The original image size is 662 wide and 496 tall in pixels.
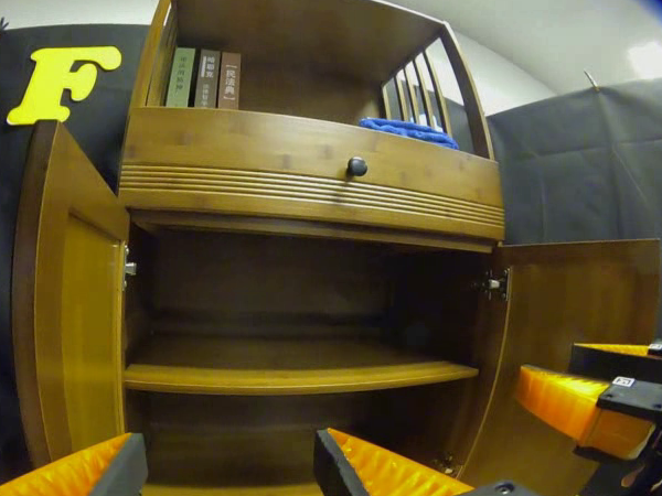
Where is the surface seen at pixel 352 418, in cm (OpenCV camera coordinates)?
(8.4, 49.8, 83.2)

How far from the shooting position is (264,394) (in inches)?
15.76

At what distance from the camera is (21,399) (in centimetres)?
8.3

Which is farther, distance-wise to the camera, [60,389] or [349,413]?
[349,413]

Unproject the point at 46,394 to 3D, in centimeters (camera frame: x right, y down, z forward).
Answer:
(-10.9, 6.7, 9.5)

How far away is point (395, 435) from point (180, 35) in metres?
1.197

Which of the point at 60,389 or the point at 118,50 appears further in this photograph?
the point at 118,50

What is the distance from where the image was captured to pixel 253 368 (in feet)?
1.531

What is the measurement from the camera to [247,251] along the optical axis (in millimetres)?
740

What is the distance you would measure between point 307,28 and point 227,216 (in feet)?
2.000

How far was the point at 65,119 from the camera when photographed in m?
0.661

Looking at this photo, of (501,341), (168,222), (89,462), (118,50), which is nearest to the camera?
(89,462)

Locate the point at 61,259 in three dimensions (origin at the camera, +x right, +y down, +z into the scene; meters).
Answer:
(-0.115, 0.004, 0.119)

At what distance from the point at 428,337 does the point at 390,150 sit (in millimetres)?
425

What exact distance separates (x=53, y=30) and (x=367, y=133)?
1.042m

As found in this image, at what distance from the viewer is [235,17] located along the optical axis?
61.0 centimetres

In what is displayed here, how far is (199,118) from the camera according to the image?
39.7 cm

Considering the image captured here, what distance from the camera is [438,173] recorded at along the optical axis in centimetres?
51.5

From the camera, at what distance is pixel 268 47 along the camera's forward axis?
2.463 ft

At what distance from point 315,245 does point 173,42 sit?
23.98 inches

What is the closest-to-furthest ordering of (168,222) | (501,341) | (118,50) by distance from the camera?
1. (168,222)
2. (501,341)
3. (118,50)

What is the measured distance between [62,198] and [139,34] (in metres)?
1.081

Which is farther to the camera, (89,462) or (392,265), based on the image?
(392,265)
